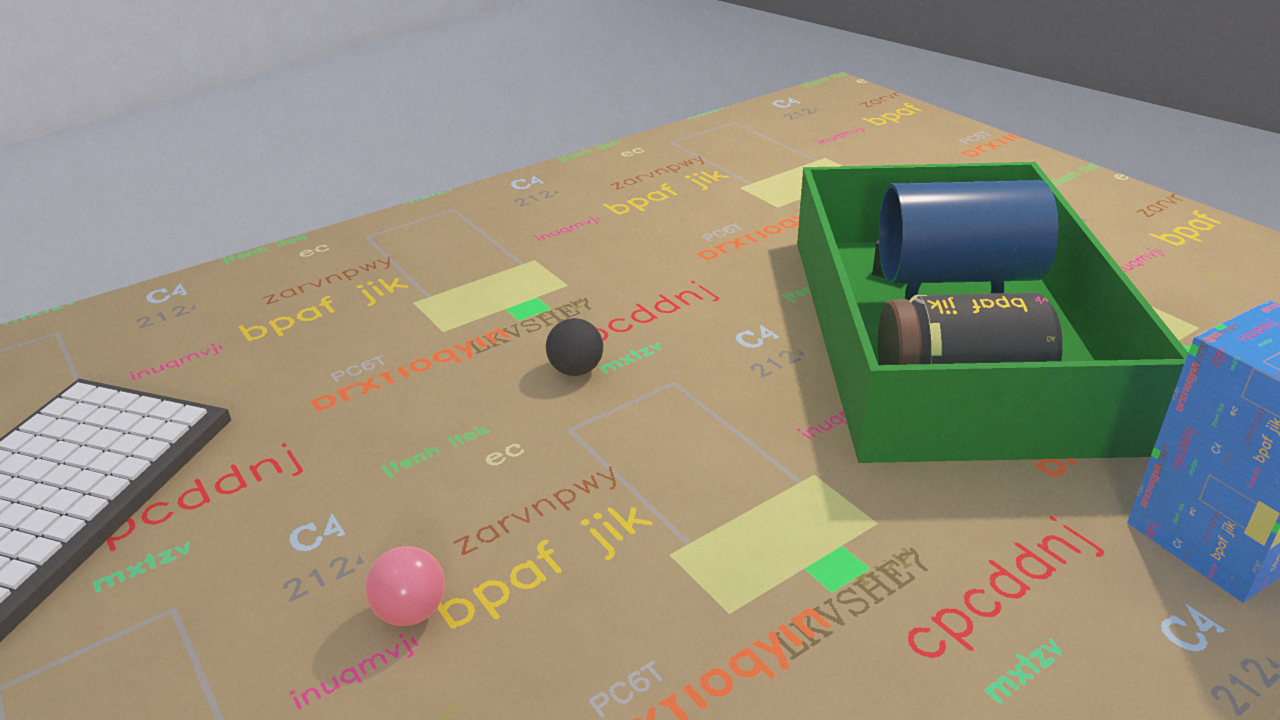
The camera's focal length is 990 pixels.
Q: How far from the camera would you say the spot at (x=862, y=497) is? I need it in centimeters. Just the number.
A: 62.6
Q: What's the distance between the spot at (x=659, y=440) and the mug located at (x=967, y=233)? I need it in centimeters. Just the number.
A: 26.9
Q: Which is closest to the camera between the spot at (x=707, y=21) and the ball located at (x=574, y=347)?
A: ball located at (x=574, y=347)
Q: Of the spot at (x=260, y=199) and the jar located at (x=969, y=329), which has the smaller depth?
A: jar located at (x=969, y=329)
